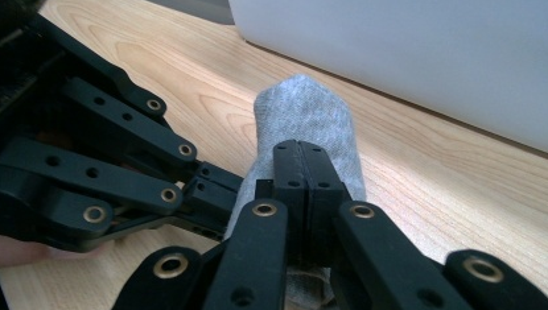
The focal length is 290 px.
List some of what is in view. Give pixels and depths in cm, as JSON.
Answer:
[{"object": "sock", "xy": [300, 107], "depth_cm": 9.8}]

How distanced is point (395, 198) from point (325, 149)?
59mm

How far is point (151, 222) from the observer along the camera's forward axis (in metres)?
0.10

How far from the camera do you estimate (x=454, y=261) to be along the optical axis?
55 millimetres

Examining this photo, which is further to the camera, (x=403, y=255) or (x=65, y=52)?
(x=65, y=52)

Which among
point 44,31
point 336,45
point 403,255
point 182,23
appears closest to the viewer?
point 403,255

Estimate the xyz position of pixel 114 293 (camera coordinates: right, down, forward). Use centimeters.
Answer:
(-6.8, 5.9, 12.2)

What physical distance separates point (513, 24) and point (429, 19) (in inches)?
1.23

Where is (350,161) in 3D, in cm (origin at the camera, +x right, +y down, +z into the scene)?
(2.7, 0.2, 10.2)

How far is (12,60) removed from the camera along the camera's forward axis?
8.8 centimetres

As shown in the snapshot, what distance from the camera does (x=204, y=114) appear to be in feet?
0.62

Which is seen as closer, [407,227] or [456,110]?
[407,227]

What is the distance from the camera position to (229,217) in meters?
0.11

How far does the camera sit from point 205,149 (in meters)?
0.17

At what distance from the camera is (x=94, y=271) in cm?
12.8

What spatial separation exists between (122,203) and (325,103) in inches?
2.92

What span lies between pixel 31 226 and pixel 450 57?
175 mm

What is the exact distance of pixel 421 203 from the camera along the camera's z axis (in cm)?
13.3
